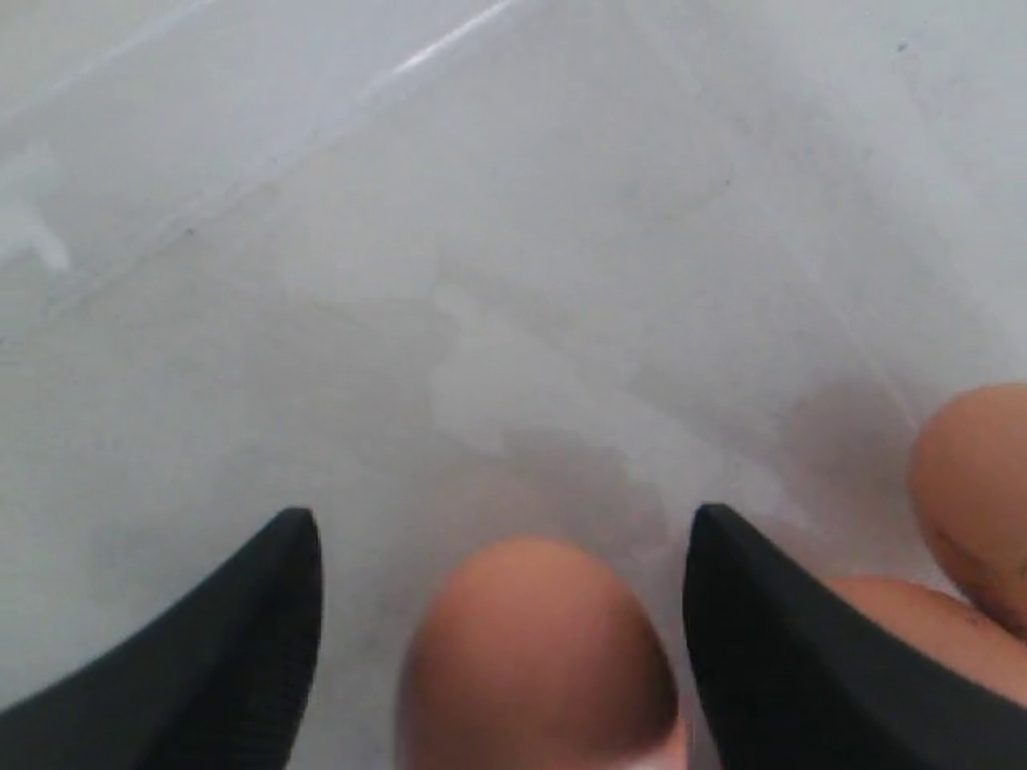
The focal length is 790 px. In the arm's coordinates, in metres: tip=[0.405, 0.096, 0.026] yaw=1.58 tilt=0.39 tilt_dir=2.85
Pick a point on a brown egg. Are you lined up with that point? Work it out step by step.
Brown egg: pixel (536, 669)
Going straight down, the gripper lands at: (507, 561)
Offset right in the picture ≈ 0.001 m
Offset up in the picture ≈ -0.009 m
Picture right, in the arm's axes = (cos(yaw), sin(yaw)) = (cos(1.58), sin(1.58)) = (-0.009, 1.000)
Picture up, in the arm's axes = (-sin(yaw), cos(yaw)) = (-1.000, -0.009)
Move = offset right × picture right + offset up × picture up = 0.001 × (-0.009, 1.000) + (-0.009) × (-1.000, -0.009) = (0.009, 0.001) m
Goal = tip + move = (0.405, 0.096) + (0.009, 0.001) = (0.414, 0.097) m
Length of the move = √(0.009² + 0.001²) = 0.009 m
Lined up (within 0.02 m)? 0.009 < 0.02, so yes
